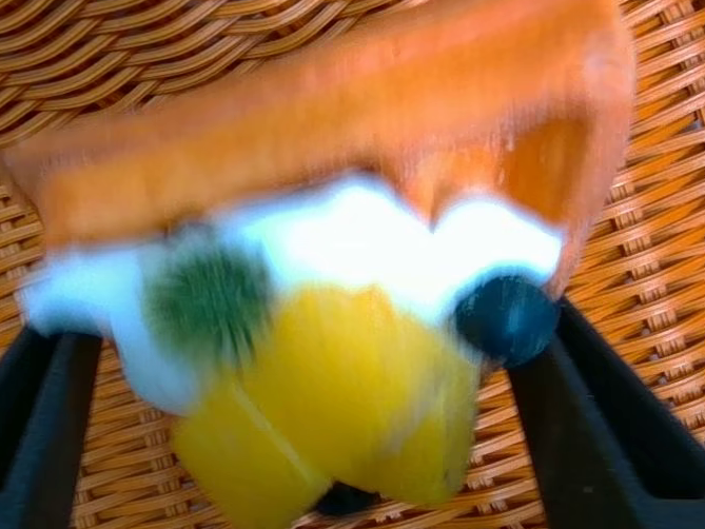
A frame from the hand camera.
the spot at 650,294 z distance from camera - 16.8 cm
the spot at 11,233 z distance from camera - 16.7 cm
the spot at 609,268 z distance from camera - 16.8 cm
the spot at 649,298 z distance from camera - 16.8 cm
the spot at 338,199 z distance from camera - 9.1 cm
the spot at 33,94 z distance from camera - 14.7 cm
